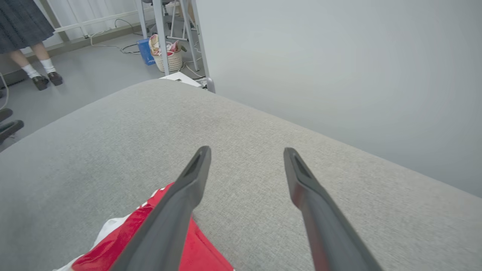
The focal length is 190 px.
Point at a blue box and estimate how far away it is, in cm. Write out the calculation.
Location: (143, 43)
Edges: (142, 40), (149, 65)
Size in the image = √((149 − 142)² + (65 − 40)²) = 26 px
True size ≈ 23.2 cm
Depth = focal length × true size / size in the image = 190 × 23.2 / 26 = 169.5 cm
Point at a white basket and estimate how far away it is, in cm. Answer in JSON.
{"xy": [174, 58], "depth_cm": 152.1}
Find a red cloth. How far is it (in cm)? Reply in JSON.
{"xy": [203, 258], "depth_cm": 18.8}
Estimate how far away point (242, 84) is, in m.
0.72
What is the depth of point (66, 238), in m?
0.24
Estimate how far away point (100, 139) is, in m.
0.38
